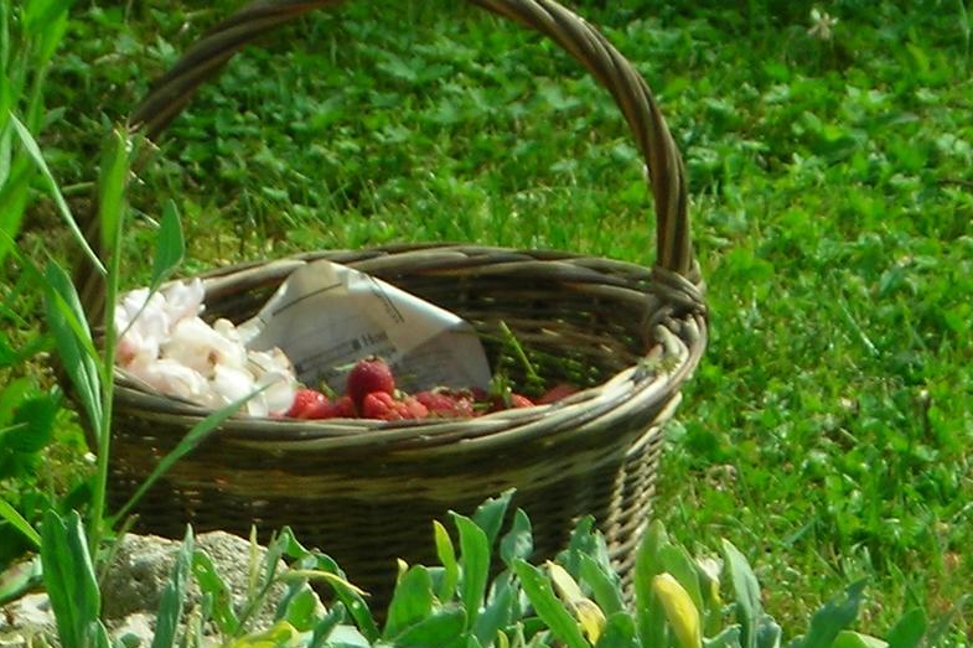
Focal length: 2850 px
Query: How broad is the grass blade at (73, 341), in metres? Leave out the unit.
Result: 0.02
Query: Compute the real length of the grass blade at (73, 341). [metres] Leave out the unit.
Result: 0.09
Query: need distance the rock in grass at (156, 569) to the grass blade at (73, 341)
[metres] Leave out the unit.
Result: 0.31
